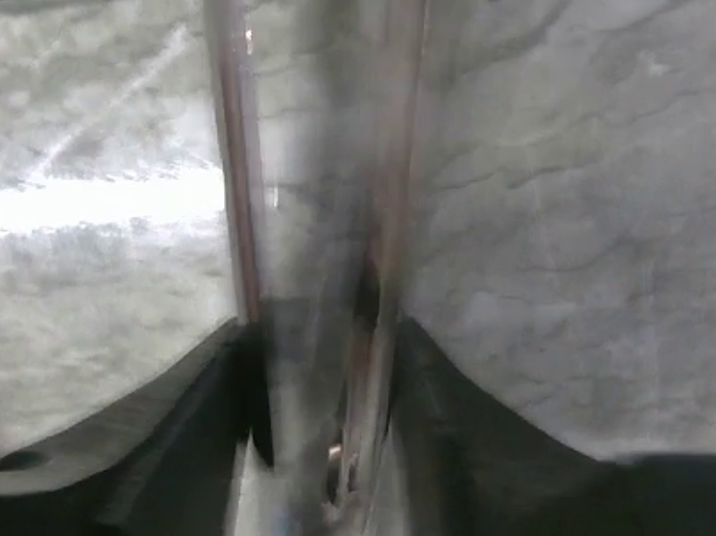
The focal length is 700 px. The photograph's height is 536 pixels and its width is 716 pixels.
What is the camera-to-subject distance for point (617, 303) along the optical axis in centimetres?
14.6

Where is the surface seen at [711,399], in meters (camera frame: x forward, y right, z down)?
(0.153, 0.077, 0.029)

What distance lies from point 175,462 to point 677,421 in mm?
116

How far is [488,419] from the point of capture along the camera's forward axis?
9.1cm

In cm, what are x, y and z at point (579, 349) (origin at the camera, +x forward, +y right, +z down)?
(15.1, 4.7, 1.7)

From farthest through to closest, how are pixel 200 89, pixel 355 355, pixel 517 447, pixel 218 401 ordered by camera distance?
pixel 355 355 > pixel 200 89 > pixel 218 401 > pixel 517 447

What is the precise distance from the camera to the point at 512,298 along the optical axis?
0.147 m

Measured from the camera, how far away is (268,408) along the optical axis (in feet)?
0.512

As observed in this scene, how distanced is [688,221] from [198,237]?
0.323 ft

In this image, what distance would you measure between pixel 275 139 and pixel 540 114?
5.1 cm

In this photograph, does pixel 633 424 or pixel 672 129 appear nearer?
pixel 672 129

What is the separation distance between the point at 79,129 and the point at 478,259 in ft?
0.278

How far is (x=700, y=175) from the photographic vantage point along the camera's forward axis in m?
0.134

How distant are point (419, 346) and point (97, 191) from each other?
0.242 ft

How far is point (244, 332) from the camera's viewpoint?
0.142 m

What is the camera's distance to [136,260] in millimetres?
149

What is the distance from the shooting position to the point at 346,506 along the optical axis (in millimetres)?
171

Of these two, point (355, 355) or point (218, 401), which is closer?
point (218, 401)

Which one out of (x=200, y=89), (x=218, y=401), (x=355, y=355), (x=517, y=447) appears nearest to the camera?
(x=517, y=447)

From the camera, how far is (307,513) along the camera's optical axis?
17.2 centimetres

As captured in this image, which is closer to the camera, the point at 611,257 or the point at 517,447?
the point at 517,447

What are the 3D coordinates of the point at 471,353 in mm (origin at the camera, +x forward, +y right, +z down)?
(153, 24, 18)

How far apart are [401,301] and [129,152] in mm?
64
